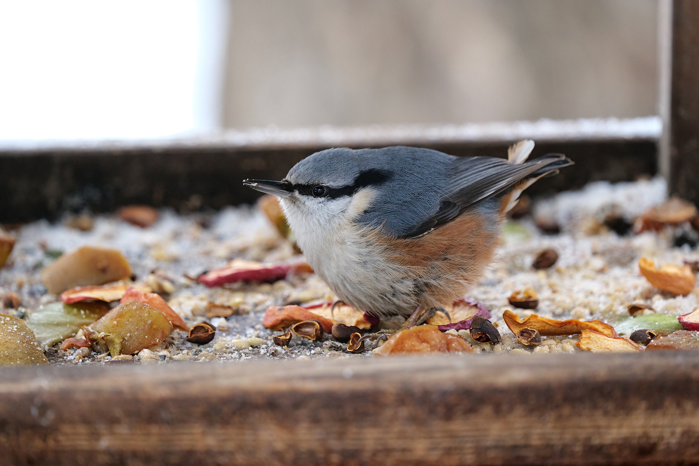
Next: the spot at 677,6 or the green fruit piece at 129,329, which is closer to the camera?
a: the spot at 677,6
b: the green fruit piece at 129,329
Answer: b
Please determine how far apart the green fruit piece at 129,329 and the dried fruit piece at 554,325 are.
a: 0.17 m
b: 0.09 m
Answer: a
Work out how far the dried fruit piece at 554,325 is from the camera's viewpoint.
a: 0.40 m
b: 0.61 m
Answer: a
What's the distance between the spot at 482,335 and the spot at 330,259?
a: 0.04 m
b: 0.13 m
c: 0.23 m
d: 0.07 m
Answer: d
